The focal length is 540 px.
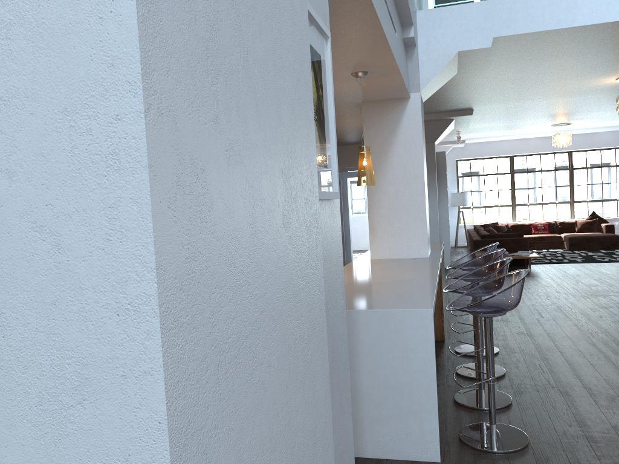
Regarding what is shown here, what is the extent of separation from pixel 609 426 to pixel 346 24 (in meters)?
2.91

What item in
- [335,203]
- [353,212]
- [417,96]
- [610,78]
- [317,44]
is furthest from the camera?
[353,212]

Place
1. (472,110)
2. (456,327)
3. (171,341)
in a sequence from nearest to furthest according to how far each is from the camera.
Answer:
(171,341)
(456,327)
(472,110)

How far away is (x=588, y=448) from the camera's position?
3032 mm

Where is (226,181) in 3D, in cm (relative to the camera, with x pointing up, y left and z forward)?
(6, 9, 61)

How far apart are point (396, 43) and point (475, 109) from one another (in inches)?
233

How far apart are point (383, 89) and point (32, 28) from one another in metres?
4.75

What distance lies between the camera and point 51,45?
1.53ft

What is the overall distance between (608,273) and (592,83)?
3.35m

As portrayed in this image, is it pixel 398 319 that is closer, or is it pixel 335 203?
pixel 335 203

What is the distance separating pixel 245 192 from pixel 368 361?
99.9 inches

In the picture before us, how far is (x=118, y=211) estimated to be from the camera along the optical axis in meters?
0.46

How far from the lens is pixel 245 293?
0.65 meters

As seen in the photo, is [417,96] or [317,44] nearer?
[317,44]

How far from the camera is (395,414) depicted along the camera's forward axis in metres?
3.02

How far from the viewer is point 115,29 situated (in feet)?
1.48

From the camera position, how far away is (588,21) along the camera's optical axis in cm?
499

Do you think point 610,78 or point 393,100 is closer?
point 393,100

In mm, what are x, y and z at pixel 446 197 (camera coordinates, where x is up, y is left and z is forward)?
(718, -2829, 11075)

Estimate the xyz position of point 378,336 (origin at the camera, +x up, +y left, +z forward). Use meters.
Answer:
(-0.59, -0.39, 3.02)

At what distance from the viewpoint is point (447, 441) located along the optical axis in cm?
323

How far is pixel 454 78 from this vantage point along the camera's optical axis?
653cm

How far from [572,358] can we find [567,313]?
6.23ft
